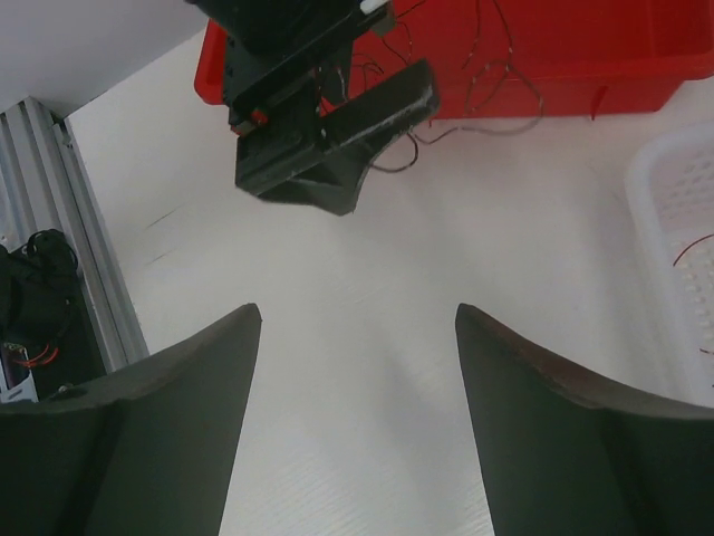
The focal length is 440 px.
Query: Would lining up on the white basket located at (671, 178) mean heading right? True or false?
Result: true
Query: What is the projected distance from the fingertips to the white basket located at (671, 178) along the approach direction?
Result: About 16.2 centimetres along the axis.
